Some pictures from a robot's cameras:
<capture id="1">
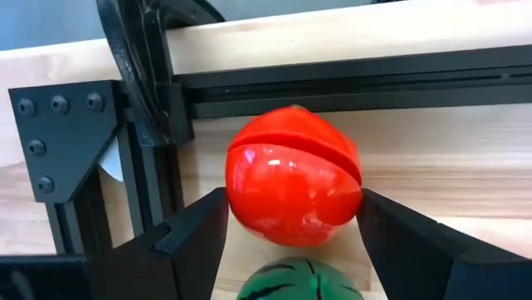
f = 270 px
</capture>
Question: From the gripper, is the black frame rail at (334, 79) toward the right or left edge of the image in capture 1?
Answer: right

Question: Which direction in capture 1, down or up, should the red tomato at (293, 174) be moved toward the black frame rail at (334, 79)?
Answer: up

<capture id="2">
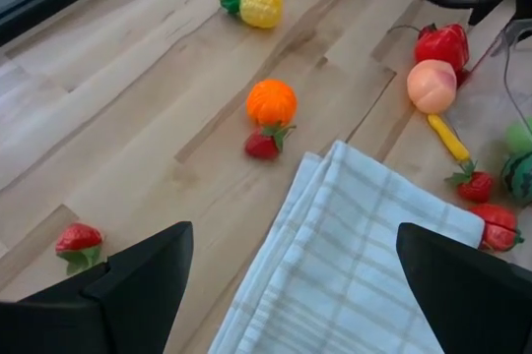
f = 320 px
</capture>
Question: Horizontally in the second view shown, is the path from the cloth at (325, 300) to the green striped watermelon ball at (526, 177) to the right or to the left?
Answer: right

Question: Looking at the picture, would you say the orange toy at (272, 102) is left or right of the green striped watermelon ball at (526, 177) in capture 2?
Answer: left

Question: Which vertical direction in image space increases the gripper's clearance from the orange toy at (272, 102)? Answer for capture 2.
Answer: down

